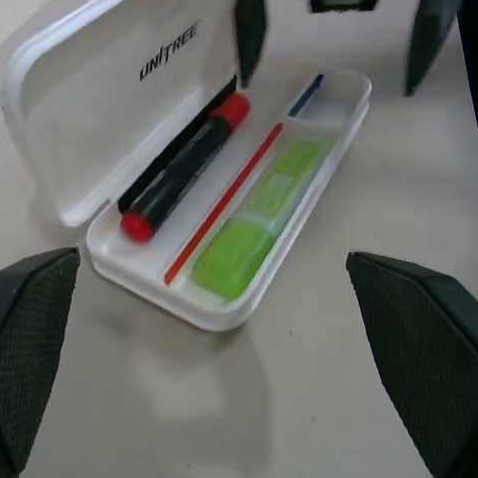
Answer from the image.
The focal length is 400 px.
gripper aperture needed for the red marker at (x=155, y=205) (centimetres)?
1.6 centimetres
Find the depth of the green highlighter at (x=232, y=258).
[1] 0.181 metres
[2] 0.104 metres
1
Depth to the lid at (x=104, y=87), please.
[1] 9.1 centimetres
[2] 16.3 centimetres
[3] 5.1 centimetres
2
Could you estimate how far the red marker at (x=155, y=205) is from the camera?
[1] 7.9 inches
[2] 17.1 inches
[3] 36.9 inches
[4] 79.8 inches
1
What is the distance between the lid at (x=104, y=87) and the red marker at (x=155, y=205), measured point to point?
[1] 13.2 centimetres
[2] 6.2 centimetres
2
